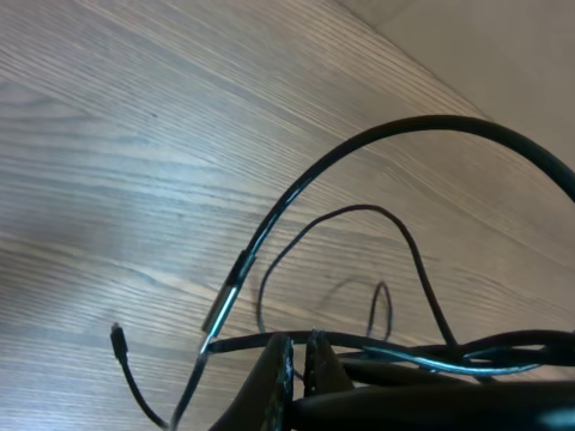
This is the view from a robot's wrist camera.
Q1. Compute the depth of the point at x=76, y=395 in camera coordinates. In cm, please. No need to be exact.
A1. 36 centimetres

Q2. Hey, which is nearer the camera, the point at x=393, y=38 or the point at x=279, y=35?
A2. the point at x=279, y=35

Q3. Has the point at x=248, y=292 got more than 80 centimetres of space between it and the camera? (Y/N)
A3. N

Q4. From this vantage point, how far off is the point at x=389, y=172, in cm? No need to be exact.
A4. 53 centimetres

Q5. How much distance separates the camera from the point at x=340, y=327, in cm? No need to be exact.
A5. 50 centimetres

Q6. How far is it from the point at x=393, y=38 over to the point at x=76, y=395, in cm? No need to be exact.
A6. 55 centimetres

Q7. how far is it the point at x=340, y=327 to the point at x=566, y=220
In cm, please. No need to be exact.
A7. 58 centimetres

